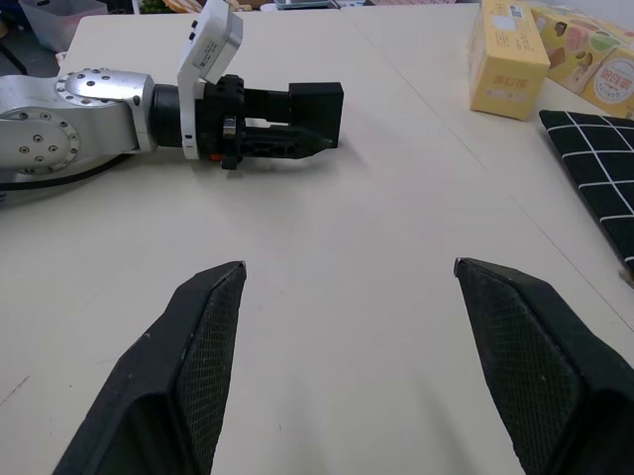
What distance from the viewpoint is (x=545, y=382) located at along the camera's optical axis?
6.5cm

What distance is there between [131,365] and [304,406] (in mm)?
154

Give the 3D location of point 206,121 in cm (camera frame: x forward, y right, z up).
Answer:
(29.0, -7.9, 8.7)

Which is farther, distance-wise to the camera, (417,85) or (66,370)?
(417,85)

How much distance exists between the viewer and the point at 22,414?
18.8 centimetres

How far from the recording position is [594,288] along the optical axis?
27.0 cm

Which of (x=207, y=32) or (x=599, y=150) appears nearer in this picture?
(x=207, y=32)

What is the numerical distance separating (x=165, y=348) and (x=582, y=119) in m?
0.45

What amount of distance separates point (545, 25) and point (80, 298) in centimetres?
59.3

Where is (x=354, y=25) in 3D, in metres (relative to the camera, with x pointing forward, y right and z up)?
(0.590, 0.062, 0.324)

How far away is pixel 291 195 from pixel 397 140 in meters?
0.13

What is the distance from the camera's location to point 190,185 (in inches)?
12.16

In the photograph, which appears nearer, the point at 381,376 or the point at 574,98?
the point at 381,376

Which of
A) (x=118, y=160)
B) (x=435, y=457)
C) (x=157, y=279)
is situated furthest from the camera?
(x=118, y=160)

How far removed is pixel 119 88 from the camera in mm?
281

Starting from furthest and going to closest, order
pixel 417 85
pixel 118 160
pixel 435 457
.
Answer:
pixel 417 85
pixel 118 160
pixel 435 457

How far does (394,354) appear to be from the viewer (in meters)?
0.22

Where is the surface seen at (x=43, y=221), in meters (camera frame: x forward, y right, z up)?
(0.273, -0.191, 0.011)

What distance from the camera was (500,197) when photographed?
33.0cm

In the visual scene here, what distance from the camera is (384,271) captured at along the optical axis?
26.2 cm

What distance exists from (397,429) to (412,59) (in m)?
0.47

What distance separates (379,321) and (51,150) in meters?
0.26

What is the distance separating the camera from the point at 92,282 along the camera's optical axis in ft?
0.79
